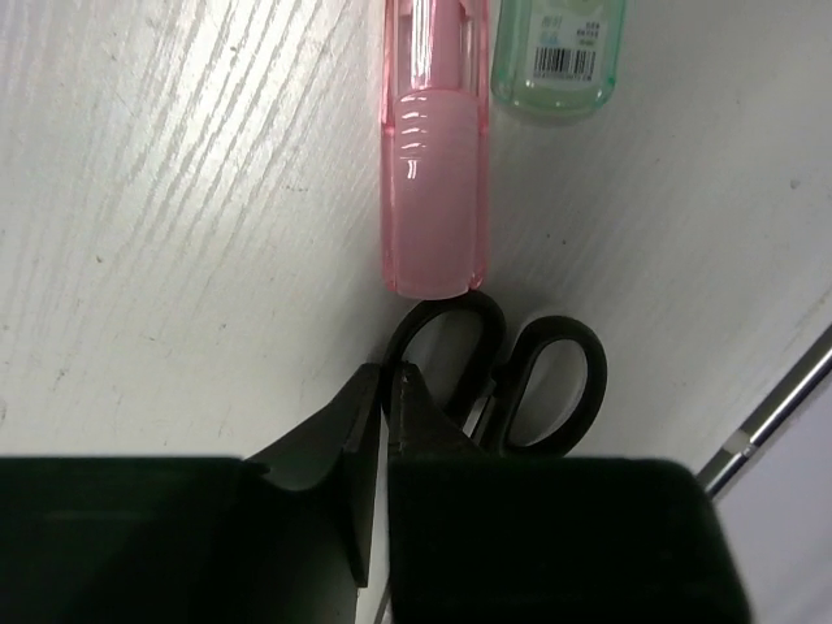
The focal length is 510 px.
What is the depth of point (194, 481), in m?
0.038
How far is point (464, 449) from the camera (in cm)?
8.4
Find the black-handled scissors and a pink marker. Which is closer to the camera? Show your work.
Black-handled scissors: at (550, 330), depth ≈ 14.0 cm
Pink marker: at (434, 104), depth ≈ 11.6 cm
Depths: 11.6 < 14.0
Closer to the camera: pink marker
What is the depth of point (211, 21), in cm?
11.5
